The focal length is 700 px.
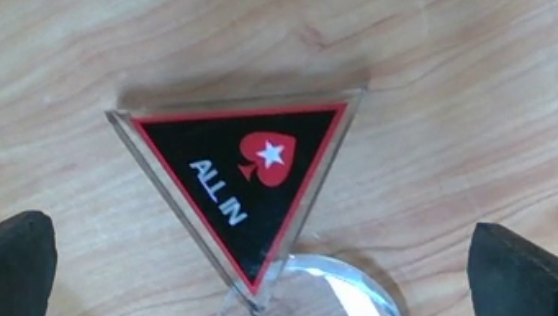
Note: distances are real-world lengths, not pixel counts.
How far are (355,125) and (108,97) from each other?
0.069m

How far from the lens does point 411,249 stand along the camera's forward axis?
198 millimetres

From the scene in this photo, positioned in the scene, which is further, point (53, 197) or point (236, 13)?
point (53, 197)

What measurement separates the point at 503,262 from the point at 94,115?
123 mm

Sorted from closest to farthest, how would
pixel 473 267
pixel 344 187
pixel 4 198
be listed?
pixel 473 267, pixel 344 187, pixel 4 198

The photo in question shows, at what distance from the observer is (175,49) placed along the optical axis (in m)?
0.188

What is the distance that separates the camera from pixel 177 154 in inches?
7.46

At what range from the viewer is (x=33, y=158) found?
0.209 m

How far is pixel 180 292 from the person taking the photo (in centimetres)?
21.8

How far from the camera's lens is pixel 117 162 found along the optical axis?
0.204 meters

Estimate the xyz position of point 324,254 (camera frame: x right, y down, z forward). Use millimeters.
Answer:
(13, 28, 203)

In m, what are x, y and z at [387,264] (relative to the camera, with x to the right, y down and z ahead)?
(0.031, 0.030, 0.201)

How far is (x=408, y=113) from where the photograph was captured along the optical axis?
183 millimetres

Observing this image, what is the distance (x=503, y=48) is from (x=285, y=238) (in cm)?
7.4

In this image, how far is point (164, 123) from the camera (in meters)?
0.188

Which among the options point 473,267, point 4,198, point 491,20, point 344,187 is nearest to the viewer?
point 473,267

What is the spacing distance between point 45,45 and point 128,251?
0.217 feet

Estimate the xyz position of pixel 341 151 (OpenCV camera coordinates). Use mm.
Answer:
(17, -2, 191)

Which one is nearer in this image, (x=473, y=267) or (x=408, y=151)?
(x=473, y=267)

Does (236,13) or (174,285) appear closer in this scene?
(236,13)

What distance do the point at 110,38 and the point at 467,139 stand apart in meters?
0.099

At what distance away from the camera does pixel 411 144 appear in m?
0.186
